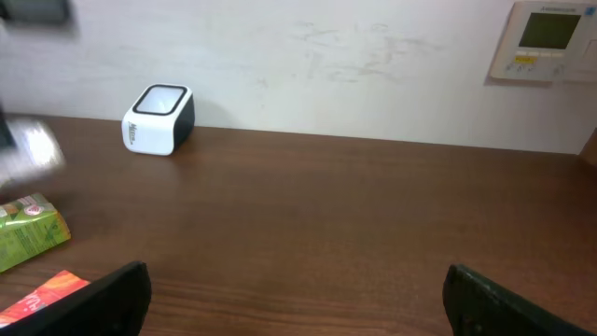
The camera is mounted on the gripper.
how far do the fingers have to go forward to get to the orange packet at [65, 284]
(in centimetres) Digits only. 11.3
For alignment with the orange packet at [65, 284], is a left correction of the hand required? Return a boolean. True
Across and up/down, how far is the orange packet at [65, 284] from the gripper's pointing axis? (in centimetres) left 19.2 / down 12.2
